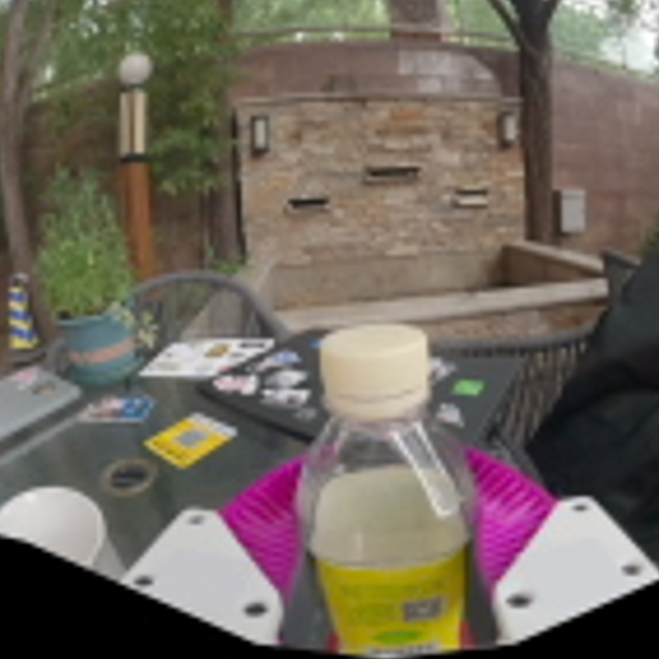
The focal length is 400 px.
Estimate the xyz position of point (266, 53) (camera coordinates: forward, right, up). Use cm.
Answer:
(284.6, -62.3, 230.8)

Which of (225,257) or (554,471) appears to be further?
(225,257)

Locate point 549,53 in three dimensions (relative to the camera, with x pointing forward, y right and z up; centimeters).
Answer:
(276.4, 202.8, 262.4)

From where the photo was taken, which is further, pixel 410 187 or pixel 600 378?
pixel 410 187

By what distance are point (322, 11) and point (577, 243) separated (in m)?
3.438

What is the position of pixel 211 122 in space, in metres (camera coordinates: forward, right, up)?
(2.492, -0.876, 1.404)

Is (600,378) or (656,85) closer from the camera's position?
(600,378)

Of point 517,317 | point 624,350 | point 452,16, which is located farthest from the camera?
point 452,16

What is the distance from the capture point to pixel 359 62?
2.946 metres

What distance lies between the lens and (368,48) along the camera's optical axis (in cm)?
291.1

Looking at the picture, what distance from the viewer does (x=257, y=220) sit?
10.680ft

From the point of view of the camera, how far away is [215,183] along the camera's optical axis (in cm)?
278.1

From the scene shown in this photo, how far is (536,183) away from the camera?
130.52 inches

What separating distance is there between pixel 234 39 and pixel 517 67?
268.2 centimetres

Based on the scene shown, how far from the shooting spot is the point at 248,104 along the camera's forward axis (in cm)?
294.9

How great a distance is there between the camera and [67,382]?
1.891 feet

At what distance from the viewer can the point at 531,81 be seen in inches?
115.91

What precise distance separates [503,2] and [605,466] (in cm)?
408.1

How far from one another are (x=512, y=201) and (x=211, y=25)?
3055 millimetres

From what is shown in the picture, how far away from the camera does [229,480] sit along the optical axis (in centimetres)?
38.5

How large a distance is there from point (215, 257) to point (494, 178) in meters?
2.560

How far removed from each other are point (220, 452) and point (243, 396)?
0.098 metres

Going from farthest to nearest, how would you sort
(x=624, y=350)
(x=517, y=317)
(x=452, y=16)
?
(x=452, y=16) → (x=517, y=317) → (x=624, y=350)
